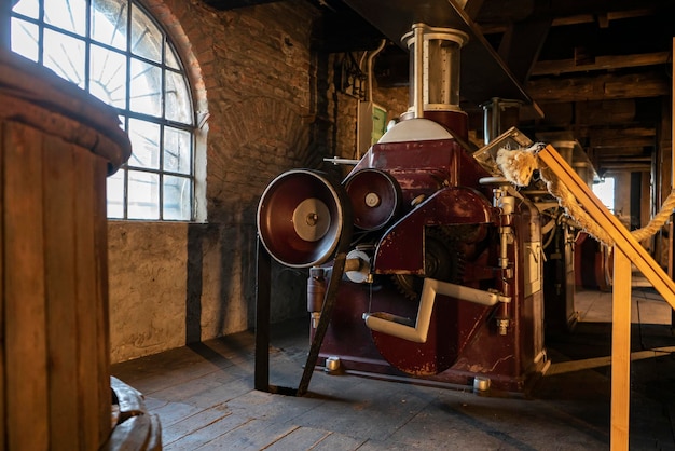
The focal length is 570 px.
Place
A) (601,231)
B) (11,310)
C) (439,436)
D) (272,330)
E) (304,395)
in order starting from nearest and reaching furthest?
1. (11,310)
2. (601,231)
3. (439,436)
4. (304,395)
5. (272,330)

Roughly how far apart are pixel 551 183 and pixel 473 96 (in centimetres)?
419

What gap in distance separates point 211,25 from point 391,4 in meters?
1.64

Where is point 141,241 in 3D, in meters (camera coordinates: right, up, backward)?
(-1.35, -0.11, -3.92)

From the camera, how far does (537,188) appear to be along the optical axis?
4734 millimetres

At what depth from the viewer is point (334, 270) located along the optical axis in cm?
300

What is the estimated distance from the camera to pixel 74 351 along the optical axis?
97cm

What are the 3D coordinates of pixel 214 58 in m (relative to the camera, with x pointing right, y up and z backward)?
(-0.99, 1.33, -4.53)

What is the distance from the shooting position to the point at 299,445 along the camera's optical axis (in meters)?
2.43

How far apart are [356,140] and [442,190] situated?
12.6 ft

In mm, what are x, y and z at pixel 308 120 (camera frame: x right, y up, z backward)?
(-295, 1085, -5844)

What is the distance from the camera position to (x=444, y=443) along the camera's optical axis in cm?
248

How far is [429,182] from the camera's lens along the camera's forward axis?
3.37m

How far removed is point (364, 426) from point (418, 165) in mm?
1575

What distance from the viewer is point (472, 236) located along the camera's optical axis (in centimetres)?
324

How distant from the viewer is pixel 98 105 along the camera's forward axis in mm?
1011

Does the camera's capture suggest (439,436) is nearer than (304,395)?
Yes

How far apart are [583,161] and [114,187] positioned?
8082mm

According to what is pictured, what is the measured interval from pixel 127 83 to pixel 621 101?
718 cm

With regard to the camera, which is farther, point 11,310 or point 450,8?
point 450,8

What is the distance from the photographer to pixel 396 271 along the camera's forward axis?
120 inches

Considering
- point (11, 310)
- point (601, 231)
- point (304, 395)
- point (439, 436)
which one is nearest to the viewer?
point (11, 310)

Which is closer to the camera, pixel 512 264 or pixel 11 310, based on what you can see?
pixel 11 310
